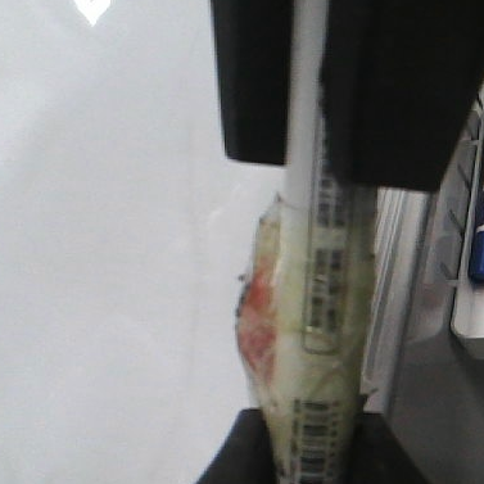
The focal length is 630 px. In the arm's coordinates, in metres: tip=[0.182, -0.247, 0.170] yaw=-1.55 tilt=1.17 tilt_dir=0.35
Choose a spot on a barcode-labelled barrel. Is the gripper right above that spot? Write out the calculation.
Barcode-labelled barrel: at (320, 383)
Going straight down, the gripper lands at: (310, 458)
Offset right in the picture ≈ 0.018 m
Offset up in the picture ≈ -0.002 m
Picture right, in the arm's axes = (cos(yaw), sin(yaw)) = (cos(-1.55), sin(-1.55)) = (0.021, -1.000)
Picture up, in the arm's axes = (-sin(yaw), cos(yaw)) = (1.000, 0.021)
Move = offset right * picture right + offset up * picture up = 0.018 * (0.021, -1.000) + (-0.002) * (1.000, 0.021) = (-0.002, -0.018) m
New position = tip + move = (0.182, -0.247) + (-0.002, -0.018) = (0.180, -0.265) m
Distance to move = sqrt((-0.002)^2 + (-0.018)^2) = 0.018 m
Lined up (within 0.02 m)? 0.018 < 0.02, so yes
